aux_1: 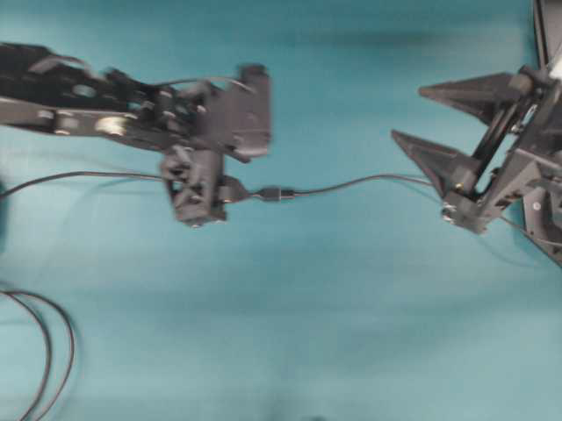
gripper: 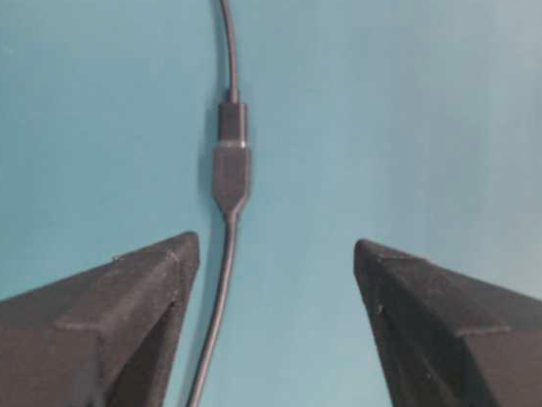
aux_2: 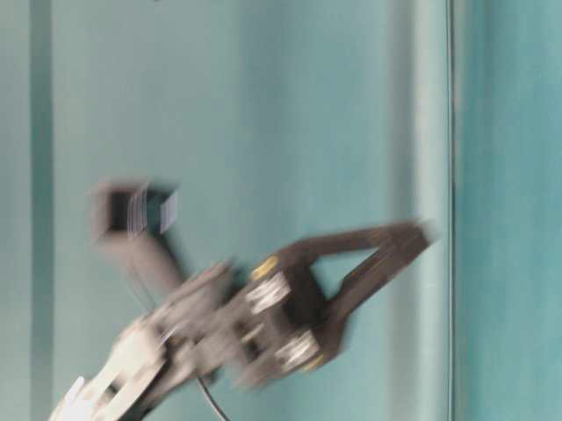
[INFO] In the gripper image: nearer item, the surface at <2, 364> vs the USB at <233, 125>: surface at <2, 364>
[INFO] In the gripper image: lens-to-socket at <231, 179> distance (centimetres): 29.3
